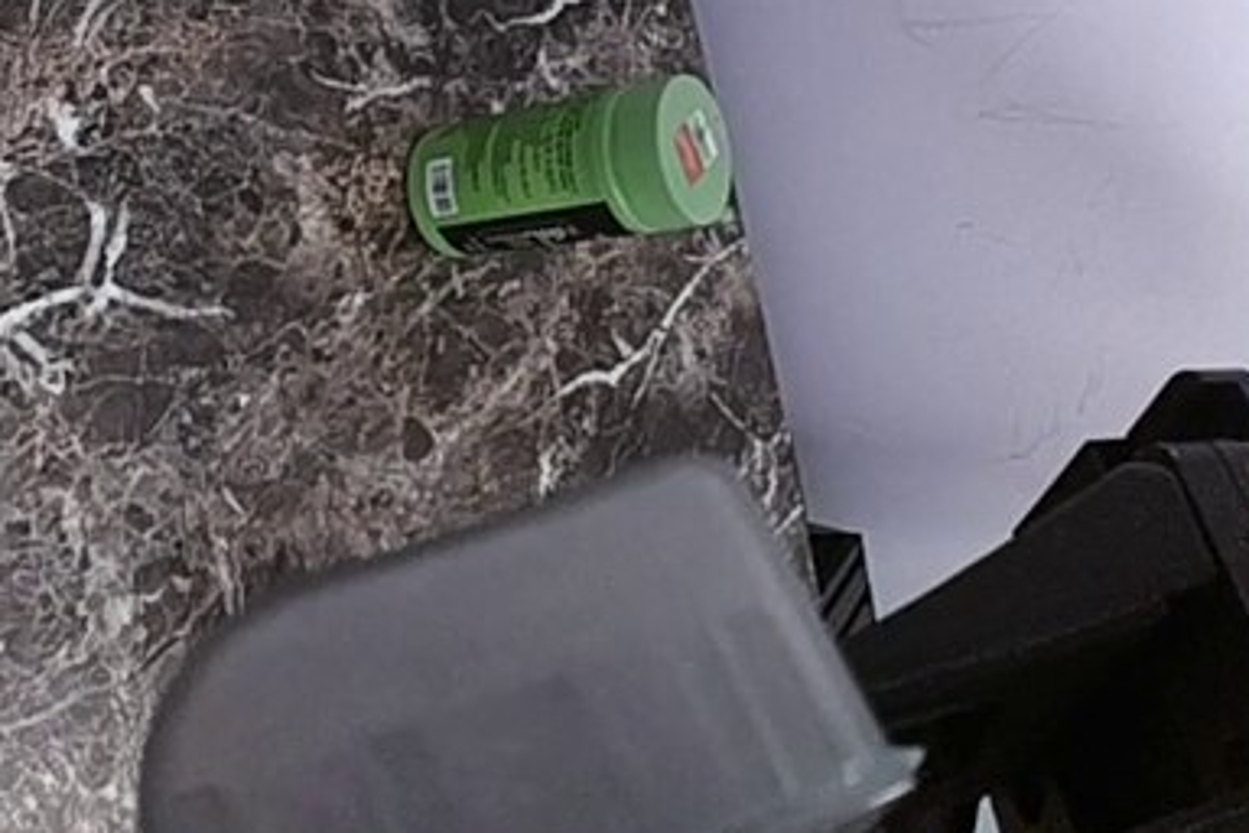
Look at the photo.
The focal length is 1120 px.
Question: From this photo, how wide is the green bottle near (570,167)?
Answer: 4.5 cm.

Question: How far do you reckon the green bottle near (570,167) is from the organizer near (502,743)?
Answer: 31.1 cm.

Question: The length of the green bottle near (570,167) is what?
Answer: 11.5 cm.

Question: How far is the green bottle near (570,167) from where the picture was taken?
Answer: 35.7 cm.

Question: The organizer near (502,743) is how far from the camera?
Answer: 5.1 cm.

